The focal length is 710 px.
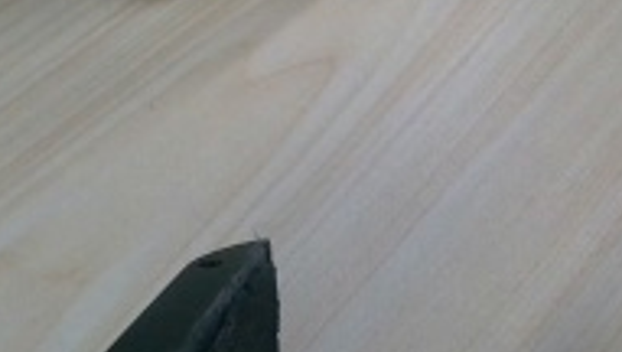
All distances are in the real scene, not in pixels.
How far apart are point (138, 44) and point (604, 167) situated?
0.126m

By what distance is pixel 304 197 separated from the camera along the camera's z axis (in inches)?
6.69

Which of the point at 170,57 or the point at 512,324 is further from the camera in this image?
the point at 170,57

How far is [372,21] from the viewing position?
199 mm

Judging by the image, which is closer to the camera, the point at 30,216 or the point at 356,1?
the point at 30,216

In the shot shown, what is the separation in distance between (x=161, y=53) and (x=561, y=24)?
0.355 ft

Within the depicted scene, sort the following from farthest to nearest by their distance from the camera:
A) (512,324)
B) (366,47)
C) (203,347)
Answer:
(366,47), (512,324), (203,347)

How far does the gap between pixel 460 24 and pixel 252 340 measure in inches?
5.16

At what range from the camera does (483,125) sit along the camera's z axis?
0.176 m

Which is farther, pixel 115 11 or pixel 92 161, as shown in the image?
pixel 115 11

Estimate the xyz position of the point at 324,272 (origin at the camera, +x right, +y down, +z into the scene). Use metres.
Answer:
(0.003, 0.021, 0.158)

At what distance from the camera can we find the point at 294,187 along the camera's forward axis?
0.172 metres

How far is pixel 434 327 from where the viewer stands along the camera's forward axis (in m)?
0.147

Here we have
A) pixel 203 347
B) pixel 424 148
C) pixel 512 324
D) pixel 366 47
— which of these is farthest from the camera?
pixel 366 47

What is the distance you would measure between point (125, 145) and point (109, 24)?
1.65 inches

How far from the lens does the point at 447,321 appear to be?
0.485 ft

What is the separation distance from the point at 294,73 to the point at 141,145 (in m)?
0.042

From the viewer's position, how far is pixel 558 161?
0.167 meters

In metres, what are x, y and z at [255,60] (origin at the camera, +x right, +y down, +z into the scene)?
(-0.013, -0.030, 0.195)

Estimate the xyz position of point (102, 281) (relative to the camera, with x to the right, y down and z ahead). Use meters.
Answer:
(-0.045, 0.024, 0.164)

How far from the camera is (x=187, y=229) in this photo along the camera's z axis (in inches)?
6.64

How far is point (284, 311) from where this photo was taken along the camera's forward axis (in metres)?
0.153

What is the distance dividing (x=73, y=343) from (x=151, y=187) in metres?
0.040
